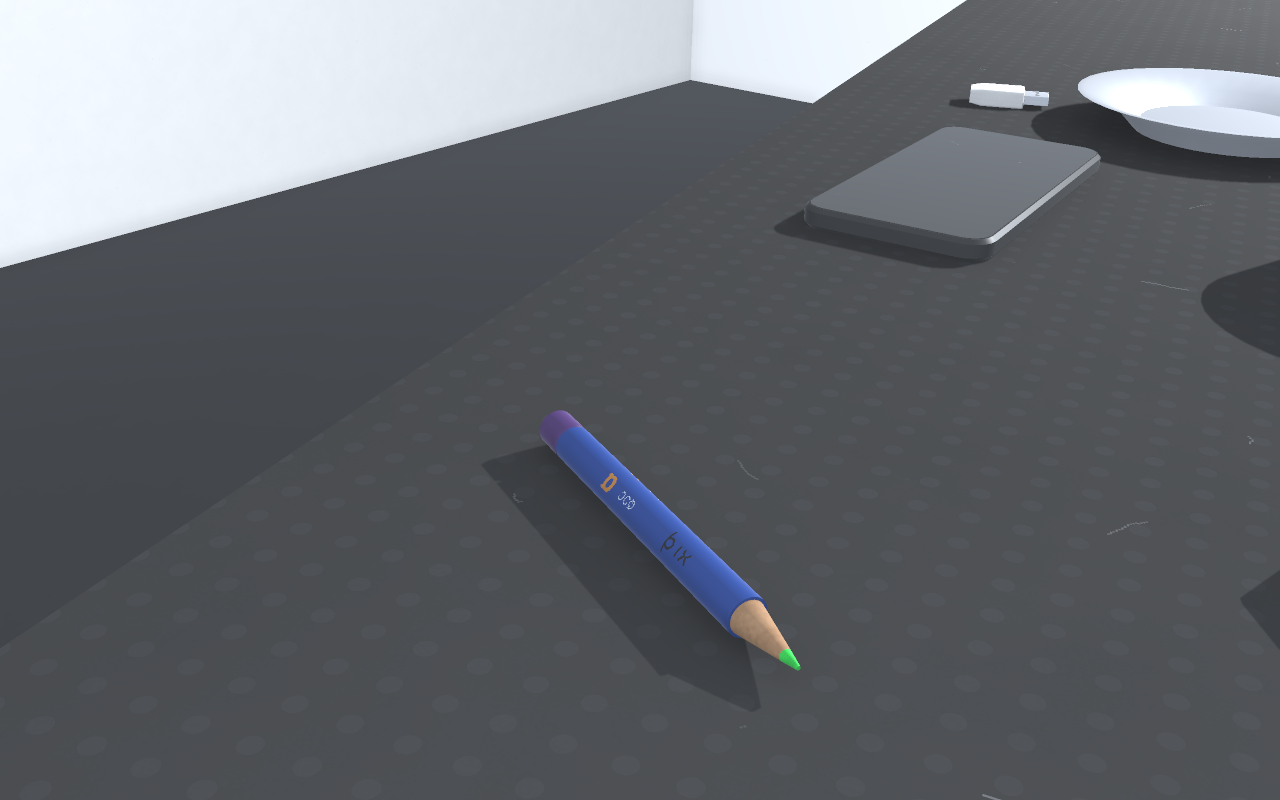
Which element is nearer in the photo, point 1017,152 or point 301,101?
point 1017,152

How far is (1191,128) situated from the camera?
557 millimetres

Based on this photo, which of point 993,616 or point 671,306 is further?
point 671,306

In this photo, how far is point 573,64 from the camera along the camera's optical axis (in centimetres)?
430.7

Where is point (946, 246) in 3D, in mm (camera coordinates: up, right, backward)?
(53, 106, -446)

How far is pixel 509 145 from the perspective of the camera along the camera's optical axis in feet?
13.051

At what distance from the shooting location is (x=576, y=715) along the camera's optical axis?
0.230 m

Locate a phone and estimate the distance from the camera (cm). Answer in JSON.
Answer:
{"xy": [954, 192], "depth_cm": 49.1}

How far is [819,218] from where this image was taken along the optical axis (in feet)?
1.541

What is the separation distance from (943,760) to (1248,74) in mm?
559

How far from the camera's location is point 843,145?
57.9 centimetres

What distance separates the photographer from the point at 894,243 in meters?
0.457

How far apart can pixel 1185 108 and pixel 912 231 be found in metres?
0.273

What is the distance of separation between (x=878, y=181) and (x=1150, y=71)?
9.85 inches

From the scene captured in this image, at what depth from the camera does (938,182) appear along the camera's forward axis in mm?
502

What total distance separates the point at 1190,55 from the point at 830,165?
36.2cm

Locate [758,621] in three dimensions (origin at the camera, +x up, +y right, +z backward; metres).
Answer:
(-0.042, 0.022, -0.244)

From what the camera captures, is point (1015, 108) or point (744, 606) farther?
point (1015, 108)
